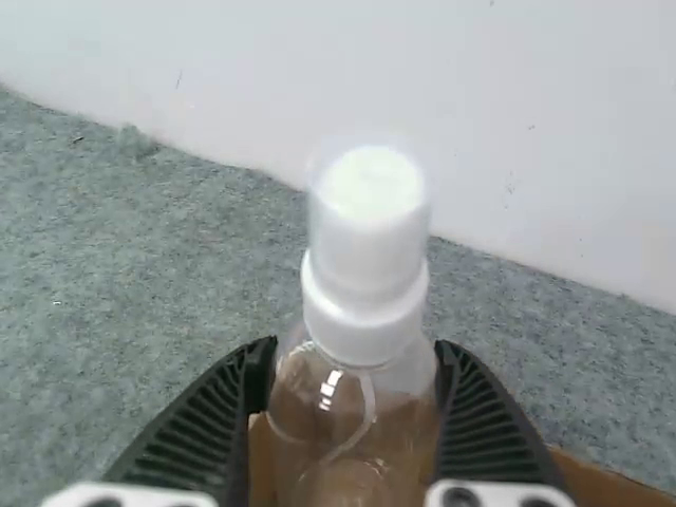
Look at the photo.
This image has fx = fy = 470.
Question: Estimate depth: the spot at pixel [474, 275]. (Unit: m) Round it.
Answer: In camera coordinates, the spot at pixel [474, 275] has a depth of 0.26 metres.

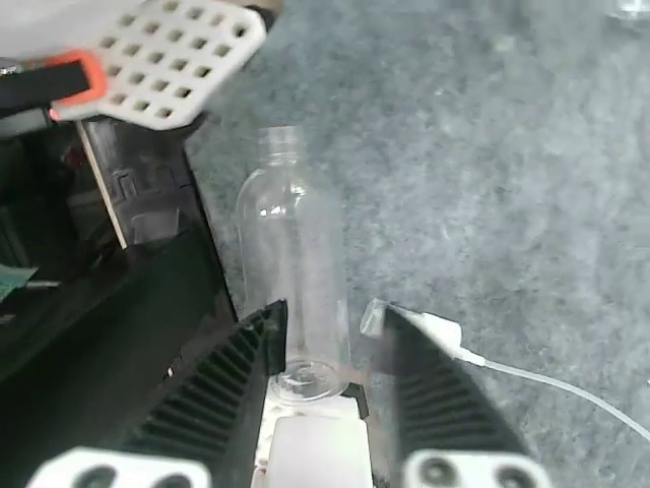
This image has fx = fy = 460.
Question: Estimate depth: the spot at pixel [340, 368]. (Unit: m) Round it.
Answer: In camera coordinates, the spot at pixel [340, 368] has a depth of 0.22 metres.

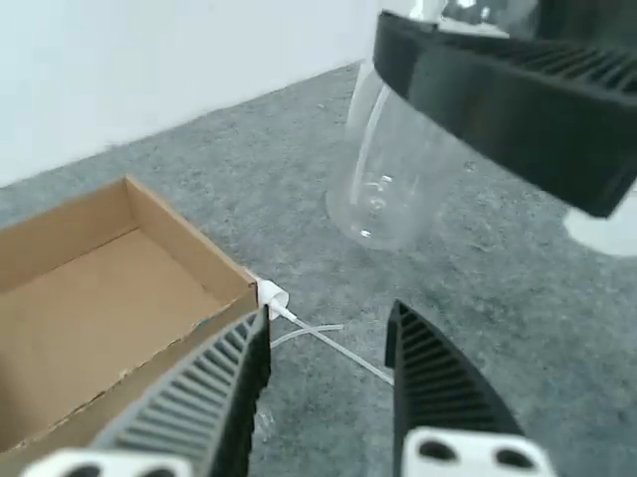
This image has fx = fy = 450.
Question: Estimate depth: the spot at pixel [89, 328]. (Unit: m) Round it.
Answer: In camera coordinates, the spot at pixel [89, 328] has a depth of 0.35 metres.

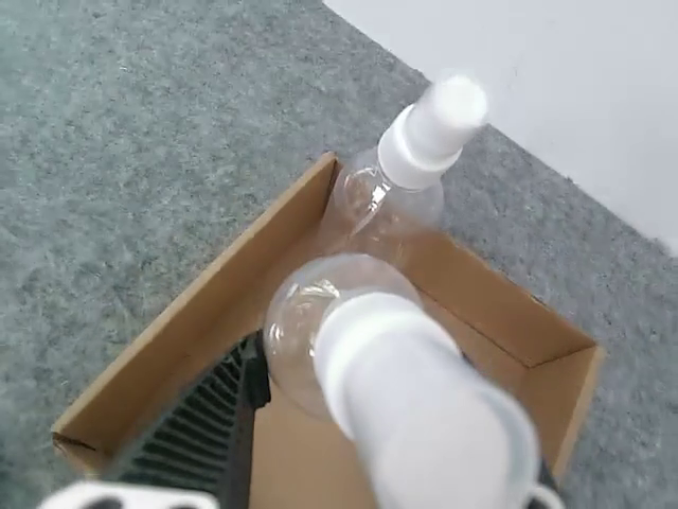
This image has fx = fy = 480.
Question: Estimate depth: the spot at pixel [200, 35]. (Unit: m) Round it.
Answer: In camera coordinates, the spot at pixel [200, 35] has a depth of 0.32 metres.

